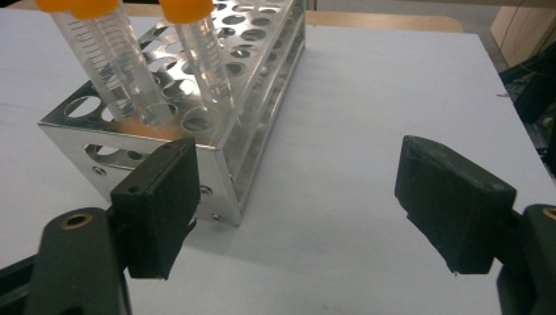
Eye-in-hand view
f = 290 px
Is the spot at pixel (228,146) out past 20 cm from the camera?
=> No.
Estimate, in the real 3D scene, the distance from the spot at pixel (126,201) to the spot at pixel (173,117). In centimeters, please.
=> Approximately 8.5 cm.
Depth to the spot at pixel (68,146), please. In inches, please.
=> Approximately 6.3 in.
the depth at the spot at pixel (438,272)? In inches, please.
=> Approximately 6.2 in.
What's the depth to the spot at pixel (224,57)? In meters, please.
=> Approximately 0.183 m.
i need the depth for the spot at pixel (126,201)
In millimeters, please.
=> Approximately 67 mm.
